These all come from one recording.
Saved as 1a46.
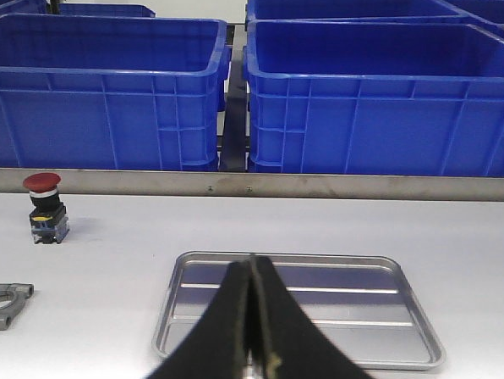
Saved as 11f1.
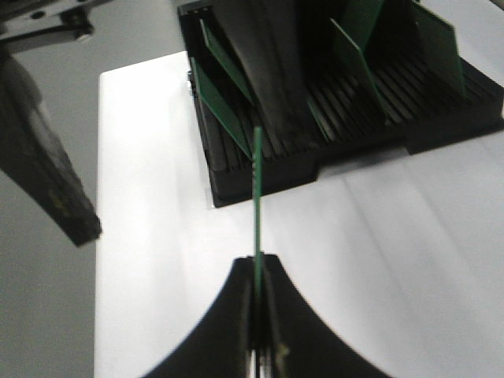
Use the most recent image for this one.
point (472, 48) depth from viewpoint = 40.5 centimetres
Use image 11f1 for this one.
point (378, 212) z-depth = 30.1 centimetres
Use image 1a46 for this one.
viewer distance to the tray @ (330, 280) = 42.1 centimetres
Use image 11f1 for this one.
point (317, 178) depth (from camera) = 32.8 centimetres
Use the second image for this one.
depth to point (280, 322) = 7.8 centimetres
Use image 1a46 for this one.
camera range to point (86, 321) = 36.6 centimetres
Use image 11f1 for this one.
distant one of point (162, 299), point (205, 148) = point (205, 148)
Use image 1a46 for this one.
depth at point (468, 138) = 55.2 centimetres
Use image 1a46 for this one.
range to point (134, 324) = 36.4 centimetres
